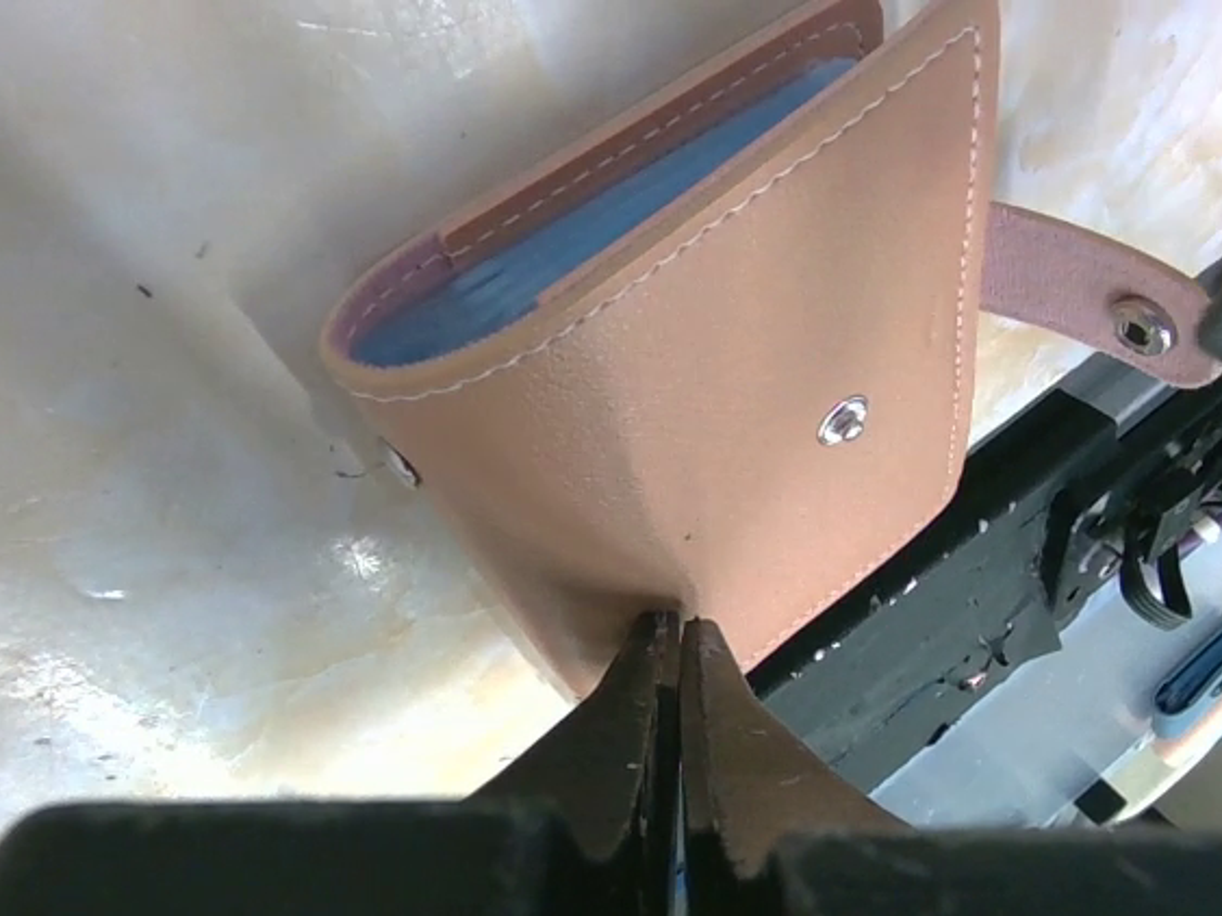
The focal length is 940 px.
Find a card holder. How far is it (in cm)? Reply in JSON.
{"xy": [650, 363], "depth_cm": 10.5}
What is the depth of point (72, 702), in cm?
10.7
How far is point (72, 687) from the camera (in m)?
0.11
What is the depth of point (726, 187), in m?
0.10
